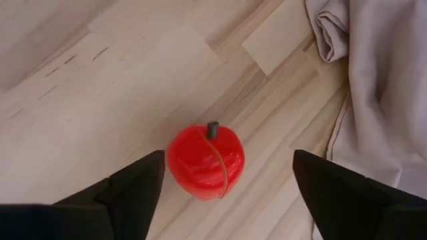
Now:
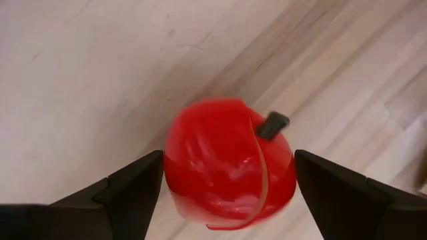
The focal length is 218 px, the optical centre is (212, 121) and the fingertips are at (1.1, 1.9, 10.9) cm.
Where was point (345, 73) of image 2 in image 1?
[265, 127]
